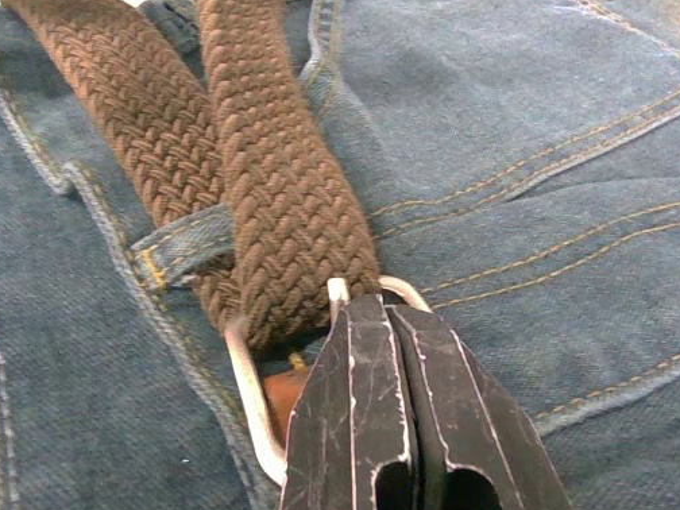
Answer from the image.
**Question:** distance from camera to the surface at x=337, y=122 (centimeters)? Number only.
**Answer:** 16.3

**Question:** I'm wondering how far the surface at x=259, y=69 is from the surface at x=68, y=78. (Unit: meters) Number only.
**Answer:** 0.059

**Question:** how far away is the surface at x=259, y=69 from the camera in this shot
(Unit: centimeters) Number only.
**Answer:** 14.0

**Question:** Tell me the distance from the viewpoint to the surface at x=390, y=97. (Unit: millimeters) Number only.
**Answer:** 187

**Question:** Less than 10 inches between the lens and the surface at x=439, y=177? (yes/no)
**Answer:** yes

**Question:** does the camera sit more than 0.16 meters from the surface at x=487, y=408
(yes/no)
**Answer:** no

